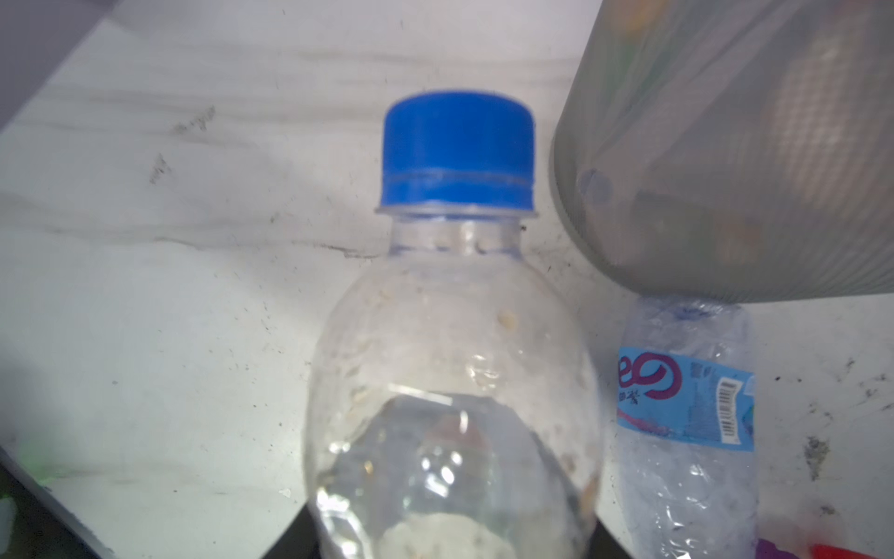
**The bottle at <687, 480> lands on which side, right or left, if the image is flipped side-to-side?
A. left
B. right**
A

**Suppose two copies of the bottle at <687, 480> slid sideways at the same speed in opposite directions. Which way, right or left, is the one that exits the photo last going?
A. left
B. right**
A

